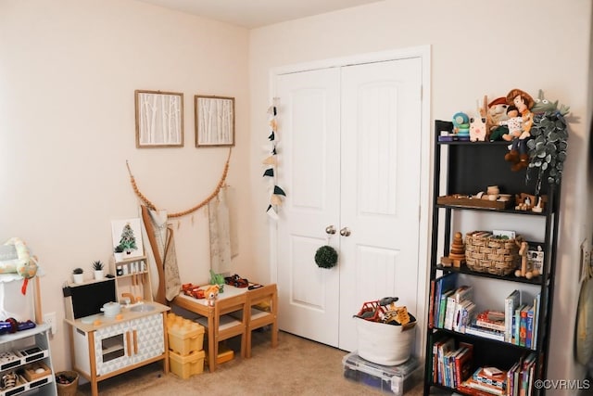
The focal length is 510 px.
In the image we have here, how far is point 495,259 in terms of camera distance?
2645 mm

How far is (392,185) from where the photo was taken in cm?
335

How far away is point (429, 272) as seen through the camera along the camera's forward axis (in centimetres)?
323

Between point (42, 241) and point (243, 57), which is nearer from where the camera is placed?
point (42, 241)

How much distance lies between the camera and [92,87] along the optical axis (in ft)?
10.4

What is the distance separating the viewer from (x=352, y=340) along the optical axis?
3.65 meters

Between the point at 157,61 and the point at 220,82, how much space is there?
56 centimetres

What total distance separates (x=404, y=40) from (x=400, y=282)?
5.10ft

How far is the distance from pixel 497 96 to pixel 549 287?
108 centimetres

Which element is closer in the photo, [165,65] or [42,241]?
[42,241]

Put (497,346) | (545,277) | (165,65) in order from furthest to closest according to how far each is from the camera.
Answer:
(165,65) > (497,346) > (545,277)

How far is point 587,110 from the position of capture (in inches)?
103

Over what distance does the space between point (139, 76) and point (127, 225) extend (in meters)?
0.99

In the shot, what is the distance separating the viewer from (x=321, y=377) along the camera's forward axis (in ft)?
10.8

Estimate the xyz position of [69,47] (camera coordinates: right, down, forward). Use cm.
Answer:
(-135, -89, 305)

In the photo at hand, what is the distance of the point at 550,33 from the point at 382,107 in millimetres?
1061

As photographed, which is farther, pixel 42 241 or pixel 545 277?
pixel 42 241

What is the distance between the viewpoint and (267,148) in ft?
13.2

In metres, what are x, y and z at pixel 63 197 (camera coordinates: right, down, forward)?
(-1.40, -0.01, 3.08)

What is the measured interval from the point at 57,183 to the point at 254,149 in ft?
5.16

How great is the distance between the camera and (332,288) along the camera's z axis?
374 cm

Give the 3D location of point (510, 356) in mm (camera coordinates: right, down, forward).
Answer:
(1236, 913, 2955)

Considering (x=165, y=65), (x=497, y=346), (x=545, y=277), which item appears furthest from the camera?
(x=165, y=65)
